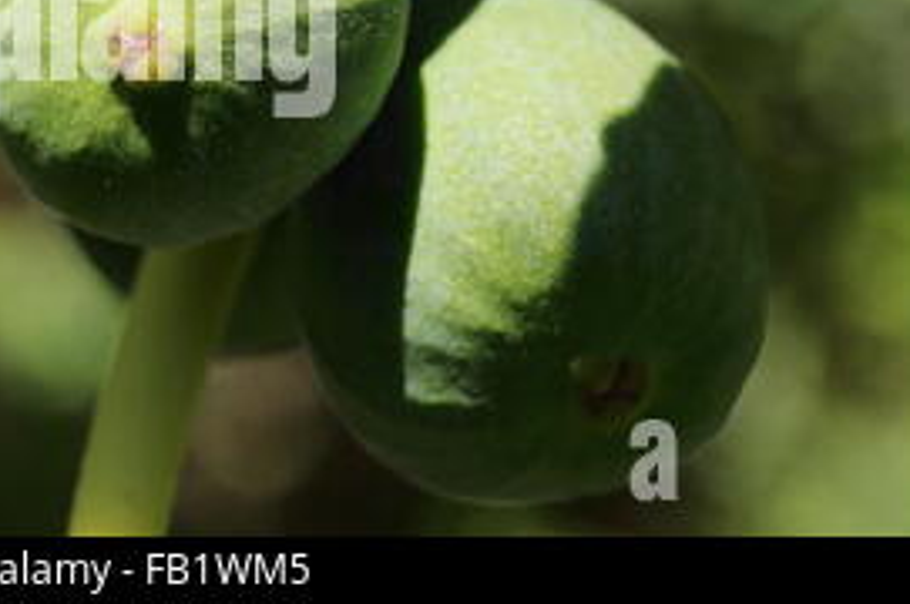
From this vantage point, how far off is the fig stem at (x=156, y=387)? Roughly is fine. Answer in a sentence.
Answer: Looking through the camera, the fig stem at (x=156, y=387) is about 34 cm away.
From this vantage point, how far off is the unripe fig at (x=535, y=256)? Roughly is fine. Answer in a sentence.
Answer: Looking through the camera, the unripe fig at (x=535, y=256) is about 31 cm away.
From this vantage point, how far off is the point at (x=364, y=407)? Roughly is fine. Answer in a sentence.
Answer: Looking through the camera, the point at (x=364, y=407) is about 32 cm away.
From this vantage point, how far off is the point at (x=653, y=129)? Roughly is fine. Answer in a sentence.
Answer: Looking through the camera, the point at (x=653, y=129) is about 32 cm away.
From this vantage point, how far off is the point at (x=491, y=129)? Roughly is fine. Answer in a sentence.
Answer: Looking through the camera, the point at (x=491, y=129) is about 32 cm away.
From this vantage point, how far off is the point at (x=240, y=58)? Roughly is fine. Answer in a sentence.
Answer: Looking through the camera, the point at (x=240, y=58) is about 30 cm away.
